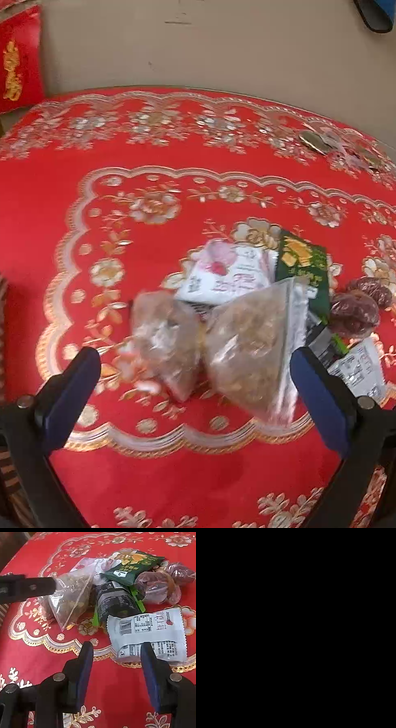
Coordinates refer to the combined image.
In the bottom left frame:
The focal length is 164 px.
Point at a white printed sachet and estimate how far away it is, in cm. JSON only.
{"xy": [147, 631], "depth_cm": 16.7}
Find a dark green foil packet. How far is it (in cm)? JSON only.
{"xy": [134, 567], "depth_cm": 22.4}
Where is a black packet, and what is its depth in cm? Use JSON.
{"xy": [115, 602], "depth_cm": 18.3}
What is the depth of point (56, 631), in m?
0.224
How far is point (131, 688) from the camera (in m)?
0.154
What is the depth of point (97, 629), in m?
0.207
